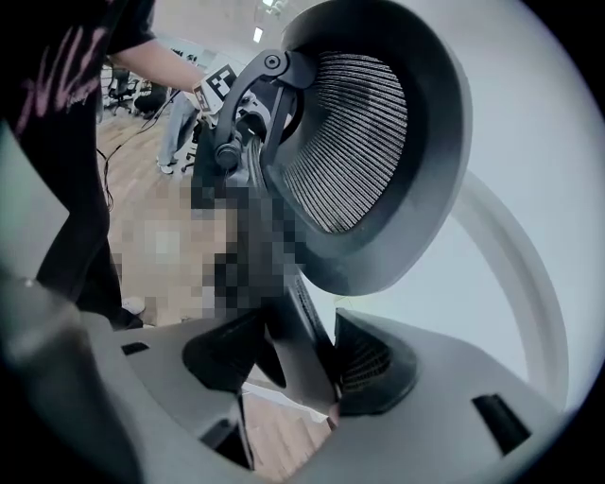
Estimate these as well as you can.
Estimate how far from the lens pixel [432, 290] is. The depth is 56.4cm.
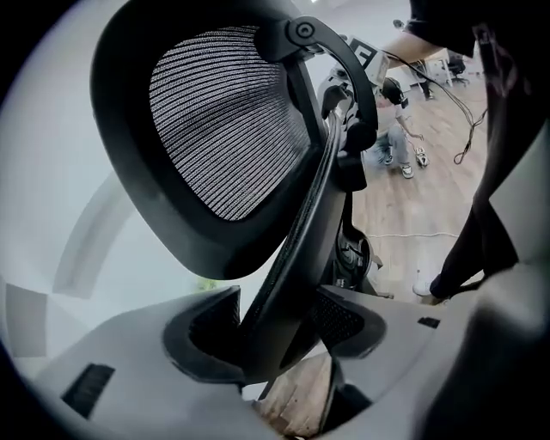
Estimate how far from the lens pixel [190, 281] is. The depth is 67.3cm.
